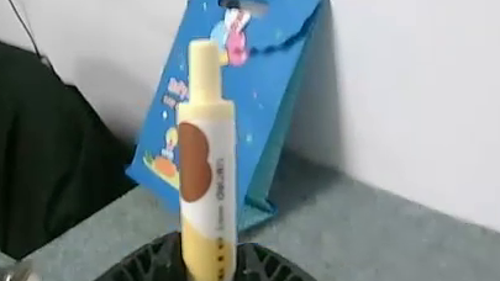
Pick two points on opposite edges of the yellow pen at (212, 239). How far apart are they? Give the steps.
Real span ≈ 1.2 cm
Opposite edges: (182, 240), (236, 239)
Apparent span = √((236 - 182)² + (240 - 239)²) = 54 px
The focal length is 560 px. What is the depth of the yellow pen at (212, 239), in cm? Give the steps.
Distance from the camera = focal length × real span / apparent span = 560 × 1.2 / 54 = 12.4 cm
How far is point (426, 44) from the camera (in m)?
0.48
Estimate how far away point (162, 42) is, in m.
0.80
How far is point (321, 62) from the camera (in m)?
0.58
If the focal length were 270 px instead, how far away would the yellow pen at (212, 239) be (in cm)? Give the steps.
Distance from the camera = focal length × real span / apparent span = 270 × 1.2 / 54 = 6.0 cm
